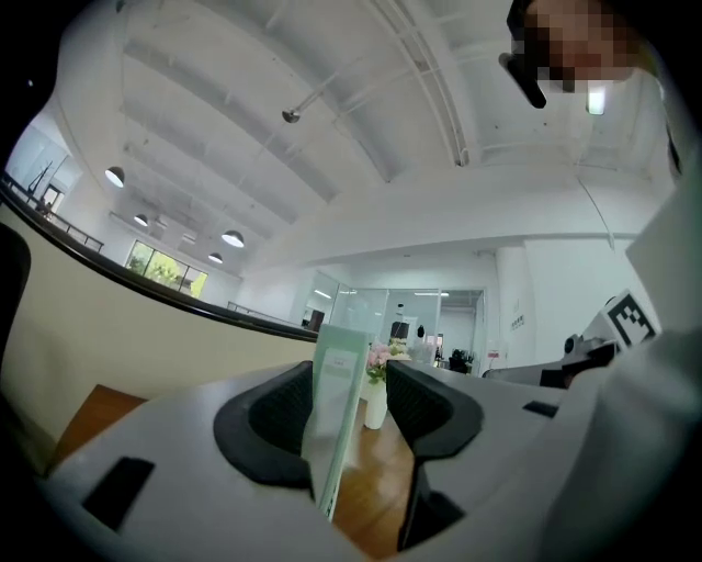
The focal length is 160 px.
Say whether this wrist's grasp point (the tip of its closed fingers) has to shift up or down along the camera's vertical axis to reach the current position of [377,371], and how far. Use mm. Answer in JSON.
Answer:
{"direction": "down", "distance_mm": 246}

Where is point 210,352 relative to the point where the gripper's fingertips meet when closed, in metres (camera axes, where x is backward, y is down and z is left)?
(-0.247, 0.151, 0.406)

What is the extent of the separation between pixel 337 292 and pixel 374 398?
12.770 feet

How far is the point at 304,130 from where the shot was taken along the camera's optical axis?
6.470 ft

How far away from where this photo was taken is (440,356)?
476.0 cm

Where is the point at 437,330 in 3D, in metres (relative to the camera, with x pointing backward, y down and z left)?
(-2.969, 1.001, -1.671)

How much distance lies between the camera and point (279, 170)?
2706 mm

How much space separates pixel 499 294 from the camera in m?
2.442

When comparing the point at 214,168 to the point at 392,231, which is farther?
the point at 214,168

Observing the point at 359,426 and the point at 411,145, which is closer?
the point at 359,426

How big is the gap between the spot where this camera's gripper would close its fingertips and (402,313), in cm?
157.1

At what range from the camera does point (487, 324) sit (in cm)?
242.9

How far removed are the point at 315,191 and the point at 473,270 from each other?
11.741 ft

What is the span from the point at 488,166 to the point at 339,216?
96.01 inches

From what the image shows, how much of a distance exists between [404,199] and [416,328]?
2483 millimetres

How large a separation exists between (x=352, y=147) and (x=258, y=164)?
76.59 inches

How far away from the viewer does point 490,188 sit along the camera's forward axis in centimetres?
141.5

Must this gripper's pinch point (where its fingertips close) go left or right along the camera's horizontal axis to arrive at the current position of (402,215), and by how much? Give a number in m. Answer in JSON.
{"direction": "right", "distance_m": 0.652}

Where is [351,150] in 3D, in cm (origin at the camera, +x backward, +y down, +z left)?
(-216.3, -198.9, 0.8)

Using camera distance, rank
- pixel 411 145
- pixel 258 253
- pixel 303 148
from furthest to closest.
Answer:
1. pixel 258 253
2. pixel 303 148
3. pixel 411 145

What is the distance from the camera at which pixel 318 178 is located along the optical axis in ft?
9.481

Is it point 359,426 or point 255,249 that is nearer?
point 359,426

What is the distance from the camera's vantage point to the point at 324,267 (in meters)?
3.902

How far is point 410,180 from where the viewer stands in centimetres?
219.8

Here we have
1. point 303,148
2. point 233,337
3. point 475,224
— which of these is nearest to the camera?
point 233,337

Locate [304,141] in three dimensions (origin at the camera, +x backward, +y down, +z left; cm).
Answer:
(-216.4, -226.4, 77.4)

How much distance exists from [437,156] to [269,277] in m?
4.503
